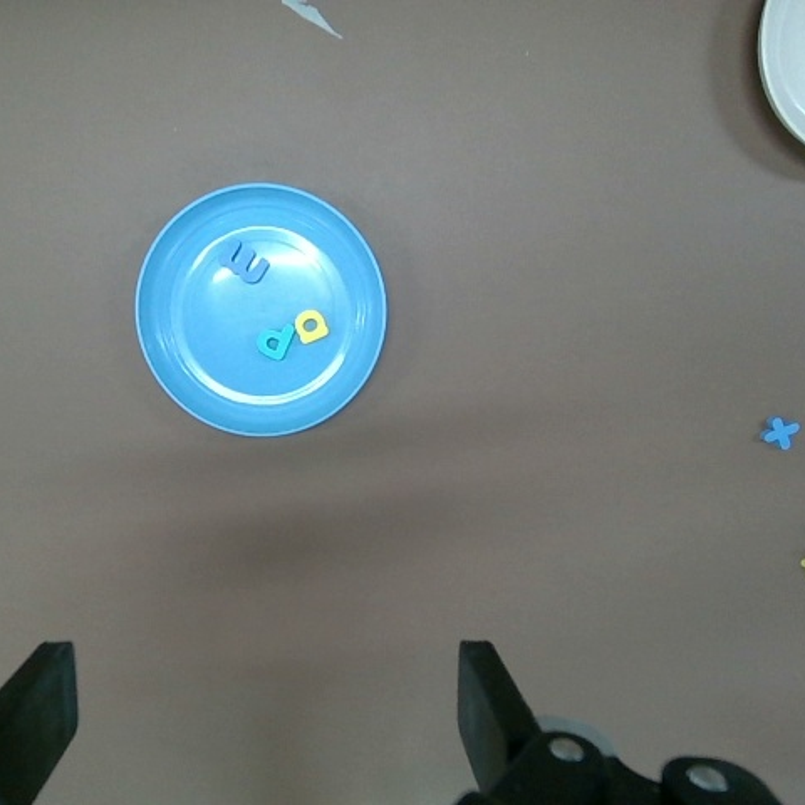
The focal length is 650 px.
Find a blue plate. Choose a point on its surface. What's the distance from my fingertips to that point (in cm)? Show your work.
Where the fingertips would meet: at (269, 655), depth ≈ 16.4 cm
Blue plate: at (262, 302), depth ≈ 53.1 cm
Ahead = object depth - fingertip depth = 53.1 - 16.4 = 36.7 cm
Right of the fingertips ≈ -2.9 cm
Down from the fingertips ≈ -15.0 cm
Total distance = sqrt(ahead^2 + right^2 + down^2) = sqrt(36.7^2 + (-2.9)^2 + (-15.0)^2) = 39.8 cm
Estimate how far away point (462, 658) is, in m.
0.14
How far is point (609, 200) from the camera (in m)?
0.52
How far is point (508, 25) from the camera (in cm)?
50.1
